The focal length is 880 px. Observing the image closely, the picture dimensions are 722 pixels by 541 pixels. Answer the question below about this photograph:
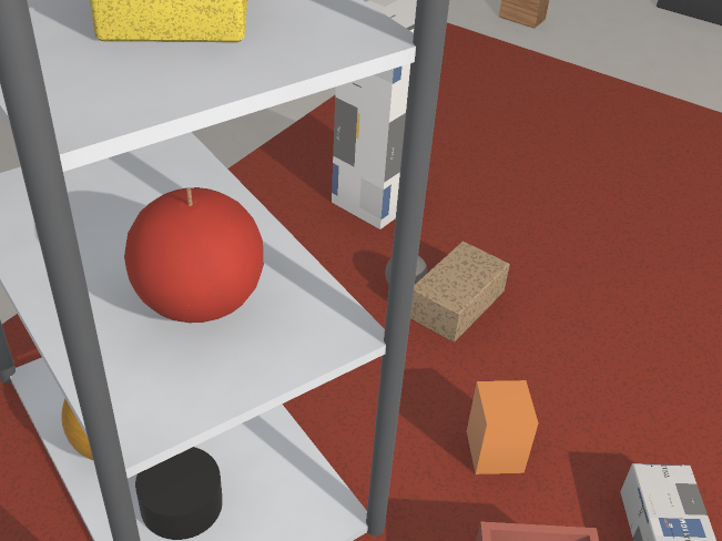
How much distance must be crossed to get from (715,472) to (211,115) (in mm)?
537

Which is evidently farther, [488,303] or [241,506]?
[488,303]

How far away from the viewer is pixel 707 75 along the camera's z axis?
8.530ft

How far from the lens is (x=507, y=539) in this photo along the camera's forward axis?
593 millimetres

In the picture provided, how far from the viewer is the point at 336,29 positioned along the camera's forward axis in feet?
1.302

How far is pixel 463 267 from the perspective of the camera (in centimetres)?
81.3

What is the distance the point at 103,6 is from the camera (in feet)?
1.201

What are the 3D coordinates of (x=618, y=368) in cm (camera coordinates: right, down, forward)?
(22.4, 8.6, 77.8)

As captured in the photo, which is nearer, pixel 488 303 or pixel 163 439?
pixel 163 439

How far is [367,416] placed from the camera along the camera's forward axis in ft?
2.372

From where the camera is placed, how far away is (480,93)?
3.690 ft

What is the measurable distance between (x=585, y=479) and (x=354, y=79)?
432mm

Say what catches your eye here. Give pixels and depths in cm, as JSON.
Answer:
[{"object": "cap", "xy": [181, 494], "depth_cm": 61.3}, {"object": "box", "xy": [458, 291], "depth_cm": 78.9}, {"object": "block", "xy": [501, 427], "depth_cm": 64.9}]

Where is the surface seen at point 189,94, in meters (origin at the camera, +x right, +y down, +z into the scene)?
(-0.068, -0.070, 0.349)

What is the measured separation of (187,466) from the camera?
0.631 m

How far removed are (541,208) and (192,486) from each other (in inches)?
19.79

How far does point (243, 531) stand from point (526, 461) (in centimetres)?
22.0

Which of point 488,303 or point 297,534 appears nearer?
point 297,534
